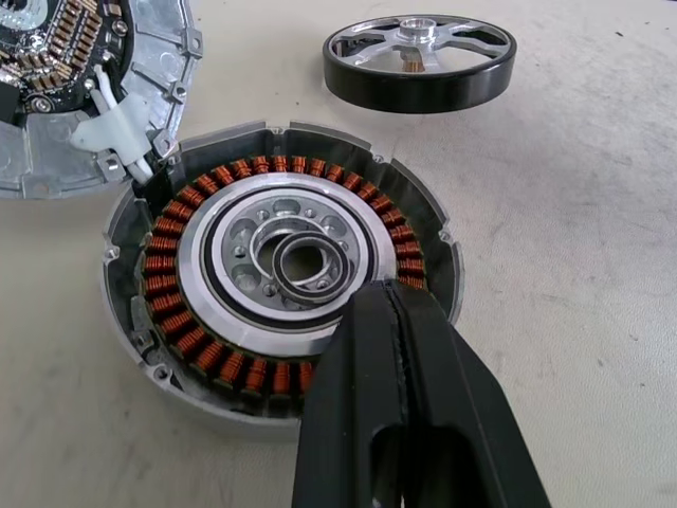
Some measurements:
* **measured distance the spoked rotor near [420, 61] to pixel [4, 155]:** 141 mm
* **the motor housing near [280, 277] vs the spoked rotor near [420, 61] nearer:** the motor housing
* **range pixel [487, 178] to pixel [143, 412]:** 151 mm
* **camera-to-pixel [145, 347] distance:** 94 mm
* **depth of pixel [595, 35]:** 258 mm
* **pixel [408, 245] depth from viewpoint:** 122 mm
